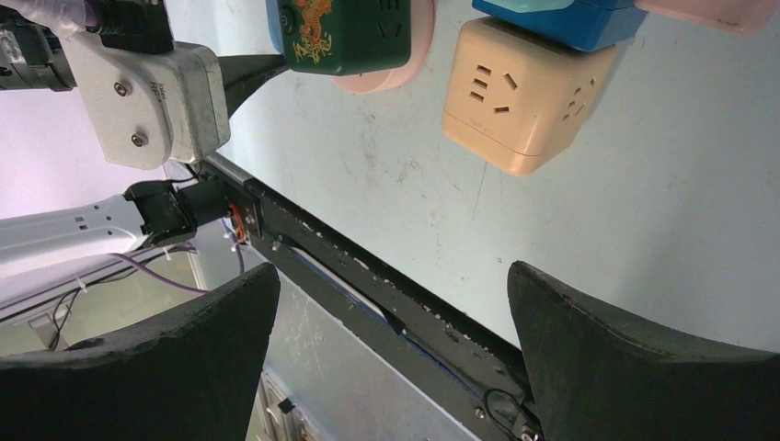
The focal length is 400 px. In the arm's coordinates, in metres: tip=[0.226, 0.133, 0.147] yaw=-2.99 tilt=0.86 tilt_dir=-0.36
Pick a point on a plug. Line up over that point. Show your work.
Plug: pixel (743, 20)
Spot straight below the gripper: (561, 168)
Gap right in the image ≈ 0.067 m
Gap up in the image ≈ 0.082 m
Image right, in the arm's axes = (cos(yaw), sin(yaw)) = (cos(-2.99), sin(-2.99)) = (-0.989, -0.151)
Image up, in the arm's axes = (-sin(yaw), cos(yaw)) = (0.151, -0.989)
Move = gap right * image right + gap up * image up = 0.067 * (-0.989, -0.151) + 0.082 * (0.151, -0.989) = (-0.054, -0.091) m
Target = tip + move = (0.226, 0.133) + (-0.054, -0.091) = (0.172, 0.042) m
Length of the move = sqrt((-0.054)^2 + (-0.091)^2) = 0.106 m
Already lined up (within 0.02 m)? 0.106 >= 0.02, so no
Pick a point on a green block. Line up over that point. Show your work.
Green block: pixel (345, 36)
Spot straight below the gripper: (561, 168)
Gap right in the image ≈ -0.087 m
Gap up in the image ≈ 0.074 m
Image right, in the arm's axes = (cos(yaw), sin(yaw)) = (cos(-2.99), sin(-2.99)) = (-0.989, -0.151)
Image up, in the arm's axes = (-sin(yaw), cos(yaw)) = (0.151, -0.989)
Move = gap right * image right + gap up * image up = -0.087 * (-0.989, -0.151) + 0.074 * (0.151, -0.989) = (0.097, -0.060) m
Target = tip + move = (0.226, 0.133) + (0.097, -0.060) = (0.323, 0.073) m
Length of the move = sqrt(0.097^2 + (-0.060)^2) = 0.114 m
Already lined up (within 0.02 m)? 0.114 >= 0.02, so no
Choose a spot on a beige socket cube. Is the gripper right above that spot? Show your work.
Beige socket cube: pixel (526, 82)
Spot straight below the gripper: (561, 168)
Gap right in the image ≈ 0.005 m, ignoring height (the point only appears left of the landing spot because of the viewpoint)
Gap up in the image ≈ 0.058 m
Image right, in the arm's axes = (cos(yaw), sin(yaw)) = (cos(-2.99), sin(-2.99)) = (-0.989, -0.151)
Image up, in the arm's axes = (-sin(yaw), cos(yaw)) = (0.151, -0.989)
Move = gap right * image right + gap up * image up = 0.005 * (-0.989, -0.151) + 0.058 * (0.151, -0.989) = (0.004, -0.058) m
Target = tip + move = (0.226, 0.133) + (0.004, -0.058) = (0.230, 0.075) m
Length of the move = sqrt(0.004^2 + (-0.058)^2) = 0.058 m
Lined up (within 0.02 m)? 0.058 >= 0.02, so no
